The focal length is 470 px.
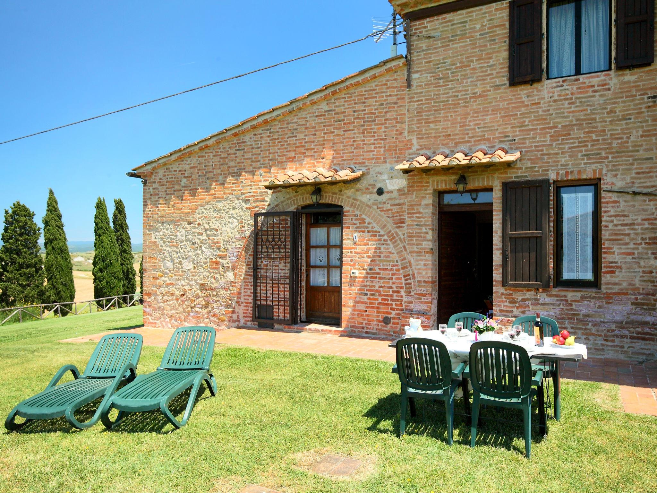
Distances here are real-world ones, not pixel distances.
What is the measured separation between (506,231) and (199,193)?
6.77 metres

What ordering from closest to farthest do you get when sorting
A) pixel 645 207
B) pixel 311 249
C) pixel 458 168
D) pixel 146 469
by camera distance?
pixel 146 469
pixel 645 207
pixel 458 168
pixel 311 249

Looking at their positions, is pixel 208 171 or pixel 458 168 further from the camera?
pixel 208 171

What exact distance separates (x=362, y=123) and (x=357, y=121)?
119 millimetres

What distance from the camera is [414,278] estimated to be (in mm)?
8422

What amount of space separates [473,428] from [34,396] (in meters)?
4.33

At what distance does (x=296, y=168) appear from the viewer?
977 centimetres

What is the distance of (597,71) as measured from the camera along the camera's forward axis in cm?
708

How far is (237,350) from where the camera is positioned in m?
7.86

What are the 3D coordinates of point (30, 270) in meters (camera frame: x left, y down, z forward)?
(13.51, 1.10, 21.28)

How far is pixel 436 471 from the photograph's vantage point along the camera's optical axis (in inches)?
140

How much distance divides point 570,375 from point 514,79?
4.59 metres

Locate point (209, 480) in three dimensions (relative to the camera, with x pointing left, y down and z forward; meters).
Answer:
(0.89, 1.75, 3.51)

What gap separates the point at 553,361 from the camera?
464cm

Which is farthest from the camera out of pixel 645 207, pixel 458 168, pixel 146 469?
pixel 458 168

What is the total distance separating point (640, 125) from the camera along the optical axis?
679 centimetres

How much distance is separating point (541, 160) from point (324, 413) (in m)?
5.22

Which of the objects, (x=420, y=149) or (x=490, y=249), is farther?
(x=490, y=249)

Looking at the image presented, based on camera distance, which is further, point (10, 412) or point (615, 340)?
point (615, 340)

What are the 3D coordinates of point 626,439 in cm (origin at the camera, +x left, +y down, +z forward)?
(-259, 168, 408)

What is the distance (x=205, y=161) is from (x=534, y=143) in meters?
6.95

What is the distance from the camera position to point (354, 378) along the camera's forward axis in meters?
6.10

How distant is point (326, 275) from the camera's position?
9.74 meters
